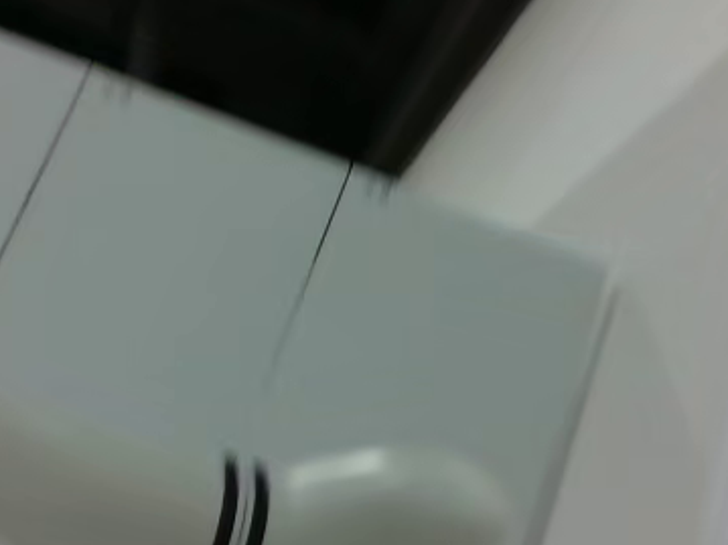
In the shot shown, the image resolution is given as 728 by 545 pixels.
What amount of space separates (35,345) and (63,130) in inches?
9.16

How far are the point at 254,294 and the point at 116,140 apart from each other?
0.218 meters

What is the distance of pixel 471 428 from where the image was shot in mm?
1258

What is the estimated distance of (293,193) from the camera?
1.310 metres

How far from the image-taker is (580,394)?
130.0 cm

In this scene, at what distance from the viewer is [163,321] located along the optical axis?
1229 millimetres

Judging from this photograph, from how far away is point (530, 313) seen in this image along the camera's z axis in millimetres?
1318

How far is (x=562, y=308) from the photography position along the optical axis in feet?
4.355

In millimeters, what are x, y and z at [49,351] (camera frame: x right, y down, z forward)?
(-307, 77, 1188)

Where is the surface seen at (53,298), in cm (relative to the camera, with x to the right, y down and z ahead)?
(-30.7, 2.6, 120.7)

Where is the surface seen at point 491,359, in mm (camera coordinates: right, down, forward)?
(134, 92, 1290)

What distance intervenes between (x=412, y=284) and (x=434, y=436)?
0.166m

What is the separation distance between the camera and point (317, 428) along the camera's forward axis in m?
1.226

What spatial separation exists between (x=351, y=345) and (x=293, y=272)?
9.8 cm

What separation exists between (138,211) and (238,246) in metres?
0.108

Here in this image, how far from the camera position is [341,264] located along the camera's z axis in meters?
1.293

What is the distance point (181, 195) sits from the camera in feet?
4.200
